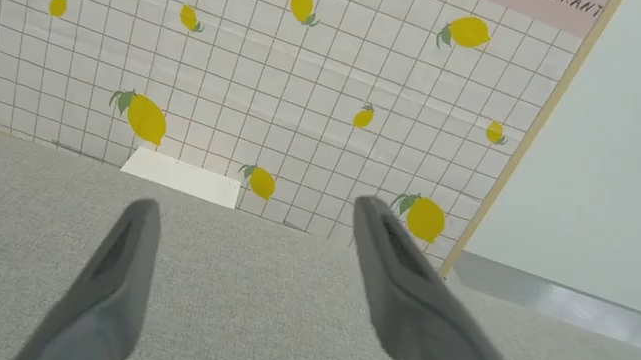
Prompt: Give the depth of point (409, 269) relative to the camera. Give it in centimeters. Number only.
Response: 8.7

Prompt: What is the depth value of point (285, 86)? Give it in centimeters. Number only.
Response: 90.4

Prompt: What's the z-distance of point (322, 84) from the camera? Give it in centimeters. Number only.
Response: 90.6

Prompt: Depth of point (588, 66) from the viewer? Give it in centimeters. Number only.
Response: 109.9

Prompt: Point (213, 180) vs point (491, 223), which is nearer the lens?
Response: point (213, 180)

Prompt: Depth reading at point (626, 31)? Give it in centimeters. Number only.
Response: 108.1

